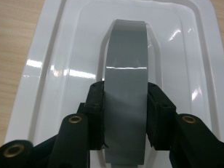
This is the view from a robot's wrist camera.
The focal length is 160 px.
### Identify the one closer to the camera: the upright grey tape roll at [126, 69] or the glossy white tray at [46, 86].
upright grey tape roll

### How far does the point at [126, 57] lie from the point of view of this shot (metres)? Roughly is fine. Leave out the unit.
0.08

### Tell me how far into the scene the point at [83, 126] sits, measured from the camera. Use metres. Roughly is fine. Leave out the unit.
0.06

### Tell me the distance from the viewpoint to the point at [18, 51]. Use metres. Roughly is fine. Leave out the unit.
0.16

